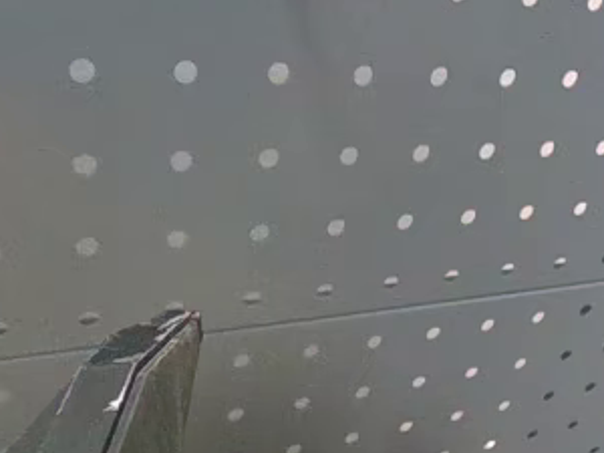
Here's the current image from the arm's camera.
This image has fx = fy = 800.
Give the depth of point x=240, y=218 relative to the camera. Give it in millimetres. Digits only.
241

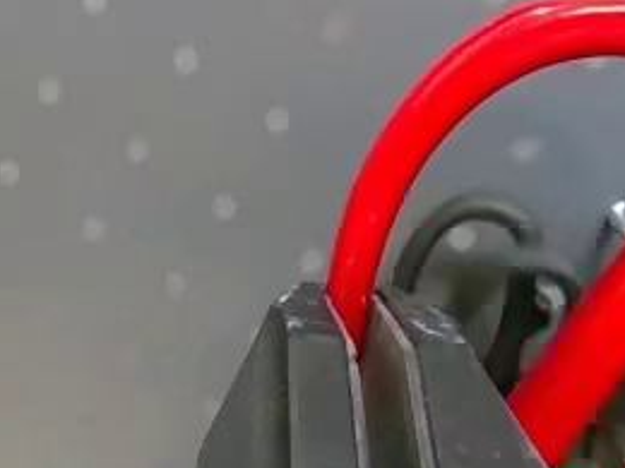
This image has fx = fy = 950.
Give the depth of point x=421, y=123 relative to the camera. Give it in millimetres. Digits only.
105

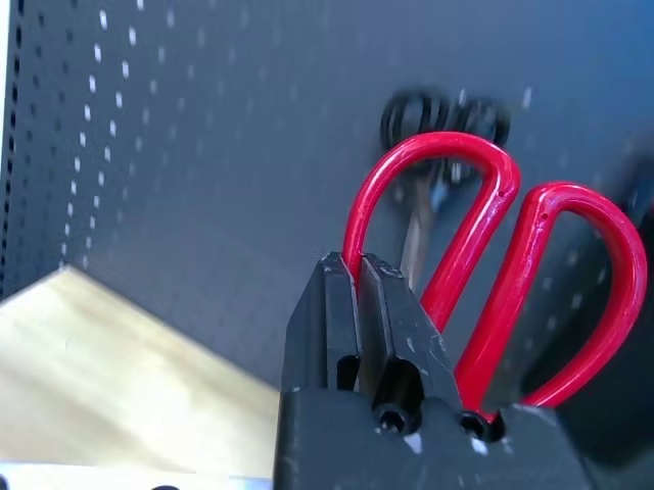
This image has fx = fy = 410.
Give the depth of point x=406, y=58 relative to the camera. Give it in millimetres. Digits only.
239

